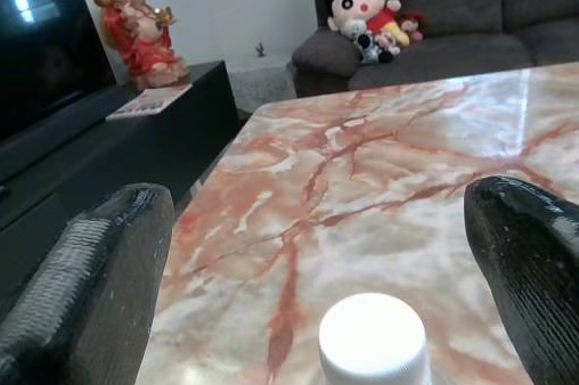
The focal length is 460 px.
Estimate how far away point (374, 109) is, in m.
0.620
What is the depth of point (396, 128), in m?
0.549
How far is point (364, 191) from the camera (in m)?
0.435
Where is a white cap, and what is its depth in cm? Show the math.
Position in the image: (374, 355)
Endpoints: (321, 365), (426, 351)
Apparent span = sqrt((426 - 321)^2 + (365 - 351)^2) = 106 px
Actual span ≈ 2.6 cm
Depth = focal length * actual span / apparent span = 460 * 2.6 / 106 = 11.3 cm
